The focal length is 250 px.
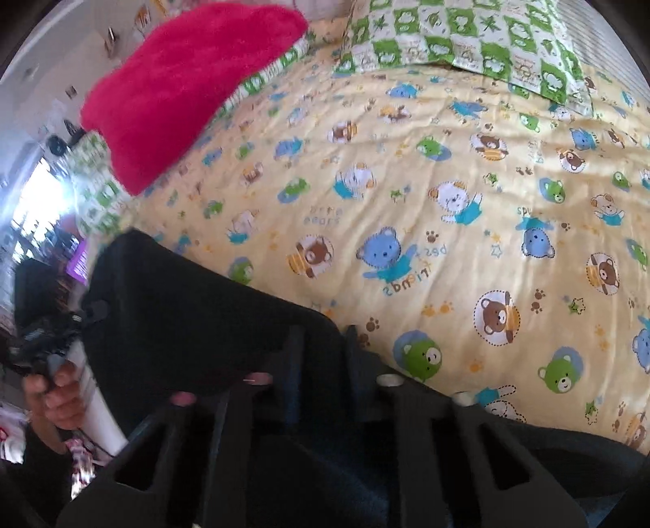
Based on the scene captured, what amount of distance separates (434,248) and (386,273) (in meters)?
0.031

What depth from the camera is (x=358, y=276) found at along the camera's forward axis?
143 mm

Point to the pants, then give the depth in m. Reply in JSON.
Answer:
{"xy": [183, 317], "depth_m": 0.140}

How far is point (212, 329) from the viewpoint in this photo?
133 mm

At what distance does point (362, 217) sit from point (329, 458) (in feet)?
0.454

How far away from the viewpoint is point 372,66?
0.250 metres

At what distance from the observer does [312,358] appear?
109mm

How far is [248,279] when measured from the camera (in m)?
0.171

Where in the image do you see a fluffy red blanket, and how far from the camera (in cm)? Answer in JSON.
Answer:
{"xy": [190, 81], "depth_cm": 25.2}

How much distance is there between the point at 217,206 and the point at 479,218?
0.222 meters

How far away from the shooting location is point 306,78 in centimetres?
30.3

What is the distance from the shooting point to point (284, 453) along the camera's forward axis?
0.090m

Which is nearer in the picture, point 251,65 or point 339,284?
point 339,284

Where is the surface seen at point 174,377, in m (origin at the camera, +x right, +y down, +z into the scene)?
(-0.091, 0.067, 0.124)

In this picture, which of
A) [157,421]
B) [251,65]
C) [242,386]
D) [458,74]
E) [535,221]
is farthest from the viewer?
[251,65]

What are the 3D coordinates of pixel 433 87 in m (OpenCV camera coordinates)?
(0.116, -0.188, 0.193)

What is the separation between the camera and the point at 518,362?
0.302 feet

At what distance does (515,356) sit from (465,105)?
0.696 ft

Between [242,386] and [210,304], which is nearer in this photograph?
[242,386]
